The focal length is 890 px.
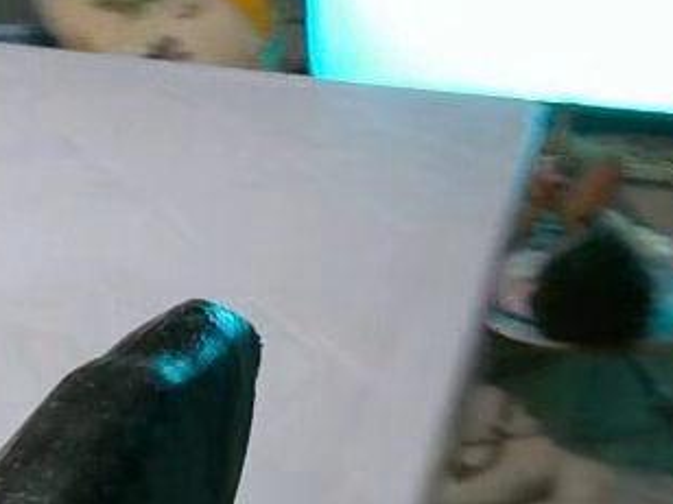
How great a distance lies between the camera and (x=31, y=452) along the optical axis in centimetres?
7.1

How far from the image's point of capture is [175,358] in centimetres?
8.5

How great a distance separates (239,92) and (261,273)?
42.7 centimetres

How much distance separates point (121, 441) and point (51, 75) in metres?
0.898

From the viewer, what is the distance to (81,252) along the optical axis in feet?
1.670

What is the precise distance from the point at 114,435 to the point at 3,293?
0.423 m

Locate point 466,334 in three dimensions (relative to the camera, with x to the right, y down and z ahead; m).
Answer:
(0.062, 0.040, 0.423)

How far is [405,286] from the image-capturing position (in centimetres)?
46.5

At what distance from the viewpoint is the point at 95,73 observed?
916mm

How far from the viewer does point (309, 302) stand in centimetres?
45.4

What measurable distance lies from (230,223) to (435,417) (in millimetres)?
216

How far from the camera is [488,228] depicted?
525 millimetres

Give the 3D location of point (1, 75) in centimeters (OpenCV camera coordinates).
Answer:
(-31.9, -17.0, 91.3)

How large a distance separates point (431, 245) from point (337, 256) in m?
0.054

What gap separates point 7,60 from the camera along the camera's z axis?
94.1cm

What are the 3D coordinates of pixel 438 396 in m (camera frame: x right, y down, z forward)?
(0.044, 0.062, 0.379)

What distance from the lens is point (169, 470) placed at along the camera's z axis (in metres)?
0.077
